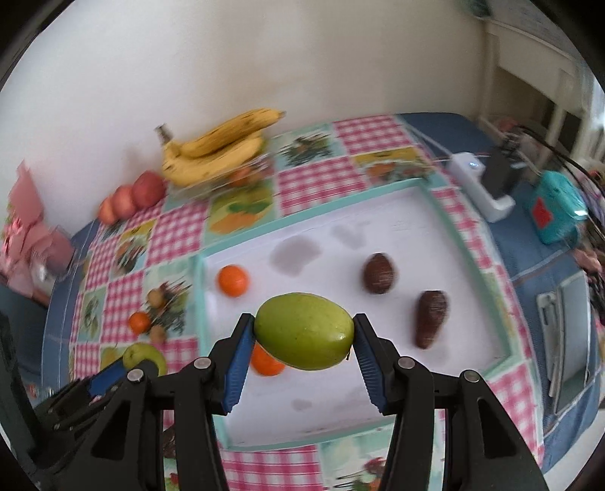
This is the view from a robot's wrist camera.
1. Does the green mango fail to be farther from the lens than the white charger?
yes
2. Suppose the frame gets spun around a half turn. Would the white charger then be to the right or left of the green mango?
left
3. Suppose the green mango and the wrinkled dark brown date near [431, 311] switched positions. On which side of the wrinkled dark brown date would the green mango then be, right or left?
right
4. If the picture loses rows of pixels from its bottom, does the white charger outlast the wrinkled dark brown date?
yes
